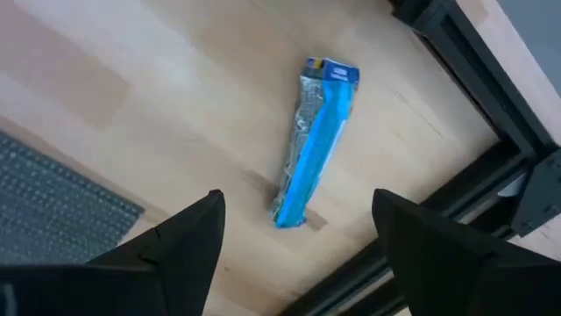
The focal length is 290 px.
In the gripper's frame, what's the up/down move from the current aim to the blue bar at pixel column 317, row 140? I need it in centimetres. Use a full sentence.
Answer:
Aligning the fingers with the blue bar at pixel column 317, row 140, as seen in the wrist camera, takes a vertical move of 0.3 cm up.
